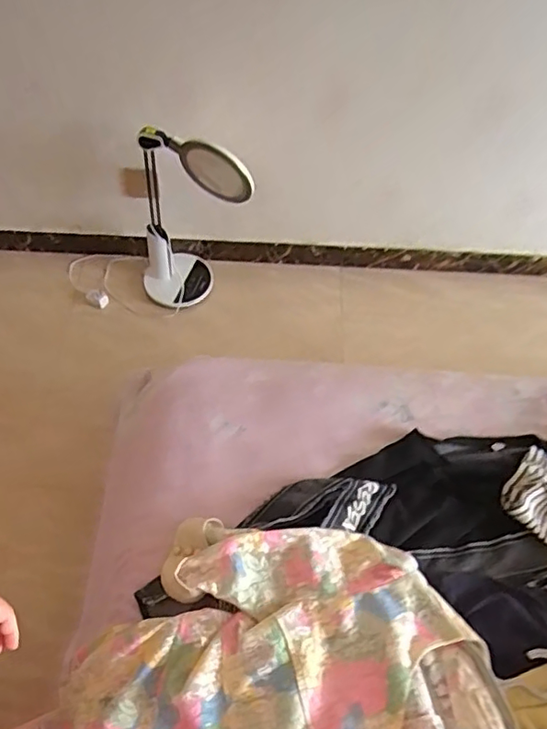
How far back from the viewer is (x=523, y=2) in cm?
118.5

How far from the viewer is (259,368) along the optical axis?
39.75 inches

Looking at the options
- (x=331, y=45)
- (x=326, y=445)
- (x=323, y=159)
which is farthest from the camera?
(x=323, y=159)

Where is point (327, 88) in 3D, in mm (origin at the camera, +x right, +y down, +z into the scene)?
(104, -568, 1312)

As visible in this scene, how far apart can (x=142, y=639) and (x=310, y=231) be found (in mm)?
1217

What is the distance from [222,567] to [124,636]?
6.26 inches

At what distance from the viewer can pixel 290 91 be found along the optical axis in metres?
1.293

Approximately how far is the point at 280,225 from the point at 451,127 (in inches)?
17.70

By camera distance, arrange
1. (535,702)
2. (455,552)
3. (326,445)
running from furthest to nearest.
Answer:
(326,445) > (455,552) > (535,702)

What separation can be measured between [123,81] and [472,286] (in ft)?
3.358

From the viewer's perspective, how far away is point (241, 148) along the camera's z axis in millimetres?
1399

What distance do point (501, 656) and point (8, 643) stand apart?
57.7 centimetres

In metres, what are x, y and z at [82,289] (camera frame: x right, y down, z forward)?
(-0.573, -0.219, 1.677)

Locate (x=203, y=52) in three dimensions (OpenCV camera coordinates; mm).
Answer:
(-136, -562, 1125)

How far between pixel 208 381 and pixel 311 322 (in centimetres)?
74.3

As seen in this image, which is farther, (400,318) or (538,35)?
(400,318)

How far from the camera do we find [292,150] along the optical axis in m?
1.430

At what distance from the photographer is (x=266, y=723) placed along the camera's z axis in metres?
0.632

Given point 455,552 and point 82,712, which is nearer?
point 82,712

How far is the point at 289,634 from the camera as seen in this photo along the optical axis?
0.677 meters

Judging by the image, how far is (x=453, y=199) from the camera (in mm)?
1574

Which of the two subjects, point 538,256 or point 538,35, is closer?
point 538,35

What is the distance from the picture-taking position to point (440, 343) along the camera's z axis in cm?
156.2
